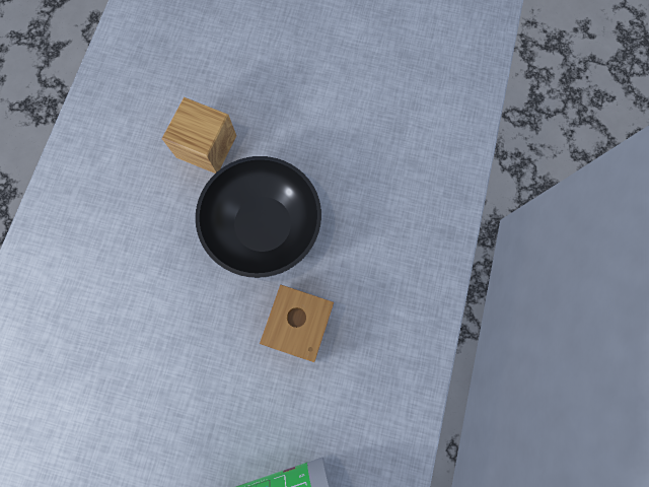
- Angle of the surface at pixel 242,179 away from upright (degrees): 43
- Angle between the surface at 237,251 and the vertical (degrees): 56
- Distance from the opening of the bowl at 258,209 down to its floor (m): 0.04
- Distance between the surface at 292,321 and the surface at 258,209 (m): 0.13
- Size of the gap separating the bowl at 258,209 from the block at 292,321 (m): 0.01
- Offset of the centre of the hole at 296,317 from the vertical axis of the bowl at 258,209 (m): 0.11
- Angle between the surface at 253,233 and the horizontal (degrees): 0
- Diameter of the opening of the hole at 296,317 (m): 0.02
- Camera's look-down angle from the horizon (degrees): 78
